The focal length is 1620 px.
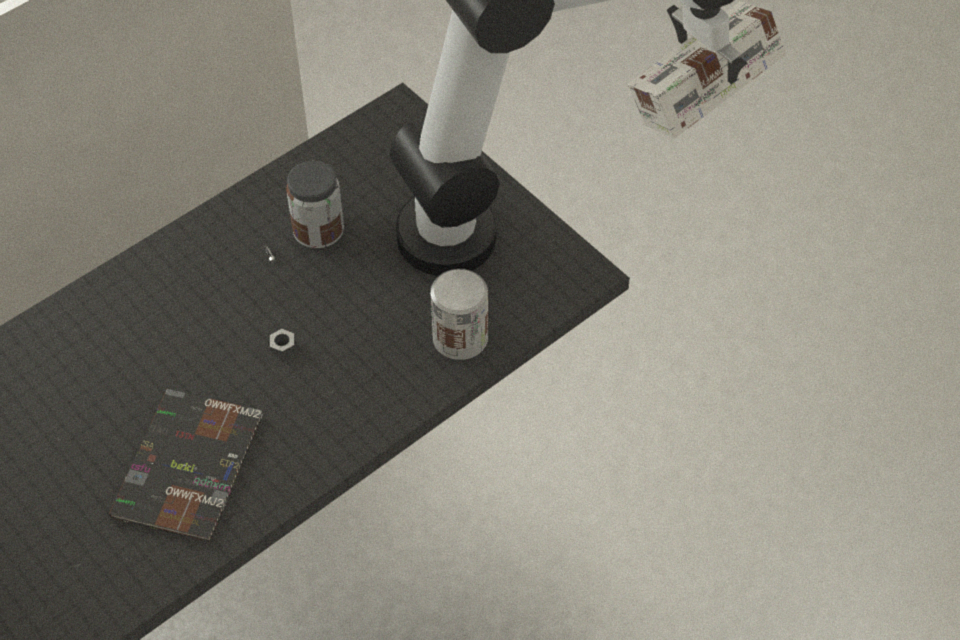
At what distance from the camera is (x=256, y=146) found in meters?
2.840

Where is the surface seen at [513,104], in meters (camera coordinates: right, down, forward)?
(0.071, -0.456, 3.426)

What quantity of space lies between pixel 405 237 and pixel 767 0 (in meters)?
1.670

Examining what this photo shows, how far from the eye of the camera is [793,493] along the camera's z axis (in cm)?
286.1

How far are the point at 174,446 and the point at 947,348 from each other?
1605mm

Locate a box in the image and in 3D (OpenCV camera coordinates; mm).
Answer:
[705, 72], at (312, -342, 2237)

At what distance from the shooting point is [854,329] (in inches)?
120.96

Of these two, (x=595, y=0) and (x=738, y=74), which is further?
(x=738, y=74)

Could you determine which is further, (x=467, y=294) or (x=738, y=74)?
(x=738, y=74)

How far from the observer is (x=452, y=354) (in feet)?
7.049

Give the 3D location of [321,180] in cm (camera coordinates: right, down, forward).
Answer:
(-21.6, -19.0, 220.1)

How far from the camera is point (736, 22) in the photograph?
89.48 inches

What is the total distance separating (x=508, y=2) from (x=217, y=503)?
2.339 feet

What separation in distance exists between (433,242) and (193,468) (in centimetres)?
45.8

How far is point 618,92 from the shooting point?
3445 mm

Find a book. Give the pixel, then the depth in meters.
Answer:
(187, 465), 2.055 meters

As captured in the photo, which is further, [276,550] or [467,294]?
[276,550]

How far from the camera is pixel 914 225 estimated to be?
3.224 metres

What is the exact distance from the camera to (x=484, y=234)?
2.245 m
